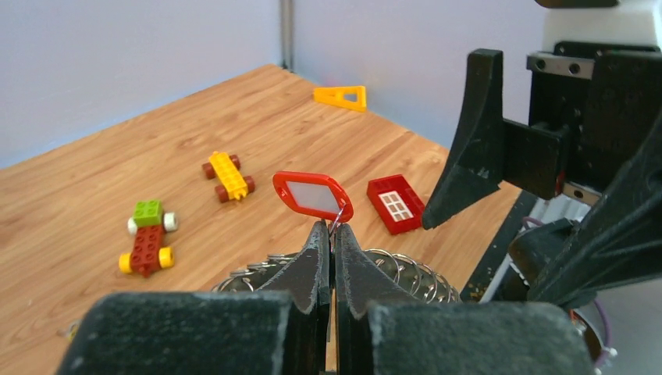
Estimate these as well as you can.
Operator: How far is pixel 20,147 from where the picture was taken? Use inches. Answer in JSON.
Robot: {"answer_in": 22.9}
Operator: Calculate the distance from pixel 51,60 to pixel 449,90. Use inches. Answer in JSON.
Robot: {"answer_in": 28.6}
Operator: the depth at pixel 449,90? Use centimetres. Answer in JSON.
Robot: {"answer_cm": 70.5}
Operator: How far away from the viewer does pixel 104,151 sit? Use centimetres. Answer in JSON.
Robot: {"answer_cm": 62.0}
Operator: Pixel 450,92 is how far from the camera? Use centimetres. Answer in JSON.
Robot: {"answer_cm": 70.6}
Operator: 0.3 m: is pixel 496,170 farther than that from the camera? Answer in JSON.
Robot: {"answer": false}
